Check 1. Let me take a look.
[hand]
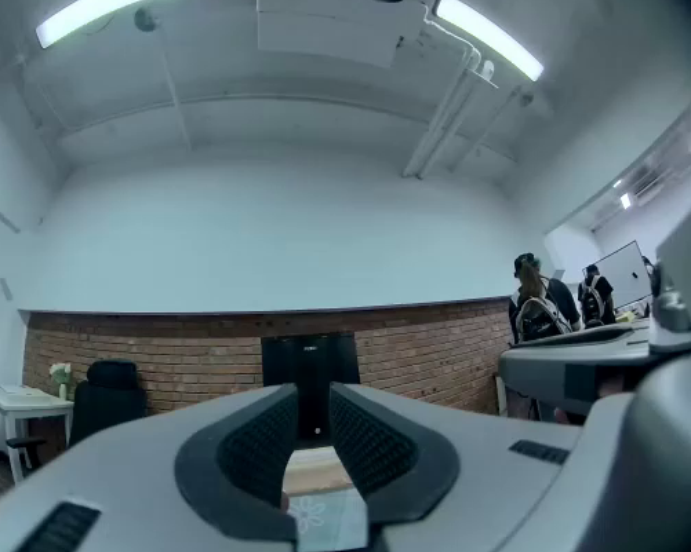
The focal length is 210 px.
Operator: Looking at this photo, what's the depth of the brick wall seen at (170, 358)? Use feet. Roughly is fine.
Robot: 3
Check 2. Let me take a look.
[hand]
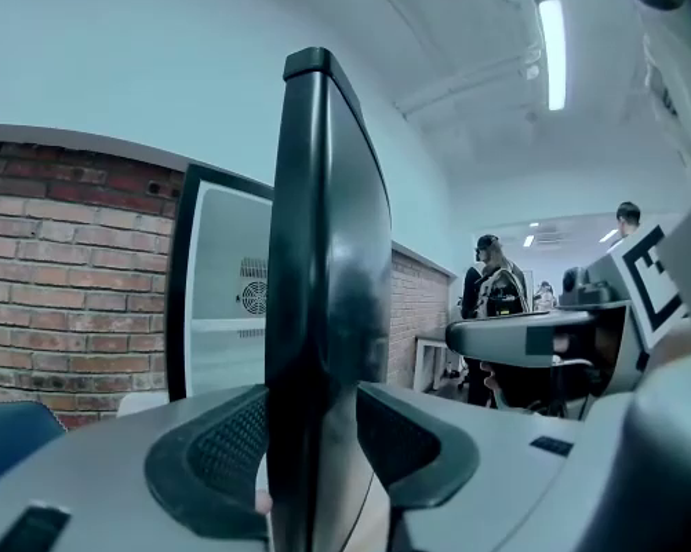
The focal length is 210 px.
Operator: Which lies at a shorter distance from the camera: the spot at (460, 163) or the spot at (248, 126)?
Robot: spot at (248, 126)
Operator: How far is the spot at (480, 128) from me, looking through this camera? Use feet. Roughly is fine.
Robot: 7
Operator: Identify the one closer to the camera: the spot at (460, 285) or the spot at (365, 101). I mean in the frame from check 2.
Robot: spot at (365, 101)
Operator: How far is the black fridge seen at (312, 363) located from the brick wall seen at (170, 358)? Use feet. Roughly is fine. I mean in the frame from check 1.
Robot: 3
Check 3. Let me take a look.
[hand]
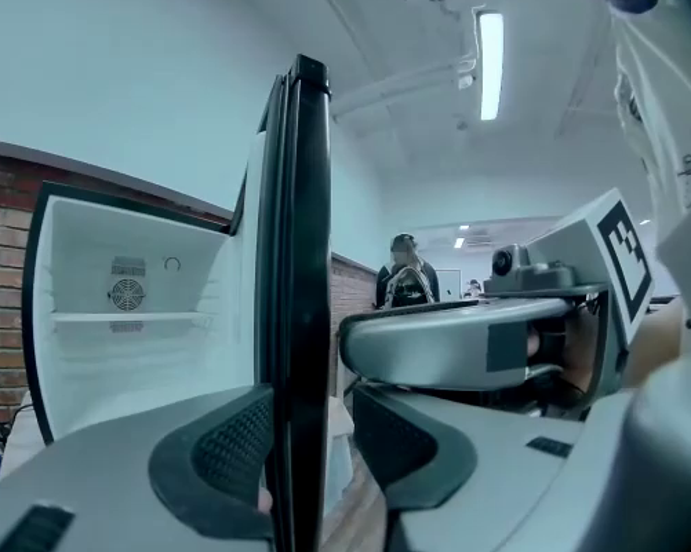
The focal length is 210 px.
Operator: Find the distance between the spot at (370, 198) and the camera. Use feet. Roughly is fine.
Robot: 9
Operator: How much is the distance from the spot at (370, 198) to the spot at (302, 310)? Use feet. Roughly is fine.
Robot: 9
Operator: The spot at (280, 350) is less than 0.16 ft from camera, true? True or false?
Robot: false
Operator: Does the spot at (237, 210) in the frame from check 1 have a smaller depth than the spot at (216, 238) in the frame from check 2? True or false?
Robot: false
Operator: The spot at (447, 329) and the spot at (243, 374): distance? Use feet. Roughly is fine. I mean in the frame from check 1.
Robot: 5
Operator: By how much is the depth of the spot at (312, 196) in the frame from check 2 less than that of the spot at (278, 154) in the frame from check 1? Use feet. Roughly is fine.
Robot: 5
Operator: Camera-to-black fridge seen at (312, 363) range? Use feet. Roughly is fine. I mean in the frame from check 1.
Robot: 3
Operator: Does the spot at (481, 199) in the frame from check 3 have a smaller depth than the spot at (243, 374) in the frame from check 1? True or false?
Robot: false
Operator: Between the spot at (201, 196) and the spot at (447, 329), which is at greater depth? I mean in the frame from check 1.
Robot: spot at (447, 329)
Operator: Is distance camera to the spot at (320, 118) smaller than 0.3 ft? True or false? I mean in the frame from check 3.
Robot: false
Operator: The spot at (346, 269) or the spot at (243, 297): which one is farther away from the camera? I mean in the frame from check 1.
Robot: spot at (346, 269)
